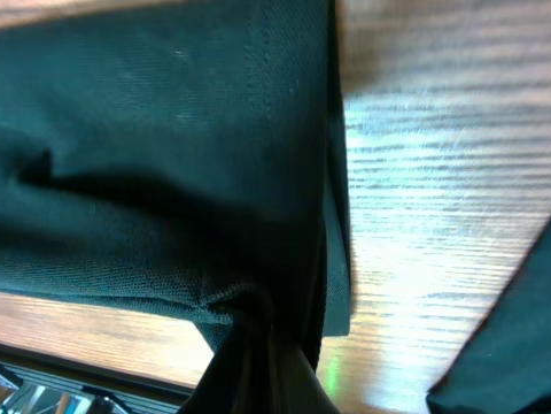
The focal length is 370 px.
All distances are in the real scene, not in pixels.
<question>I'd like to know the distance between the spot at <195, 45> and the spot at <285, 136>.</question>
<answer>1.7 inches</answer>
<question>Okay, the spot at <5, 383> versus the spot at <286, 193>: which one's closer to the camera?</question>
<answer>the spot at <286, 193></answer>
<question>How far is the spot at <286, 193> to the spot at <5, 383>?</question>
<answer>20.8 inches</answer>
<question>How far away from the viewer does the spot at <479, 285> sit?</question>
<answer>6.6 inches</answer>
<question>Which of the spot at <475, 245> and the spot at <195, 45> is at the greater distance from the camera?</question>
<answer>the spot at <475, 245></answer>
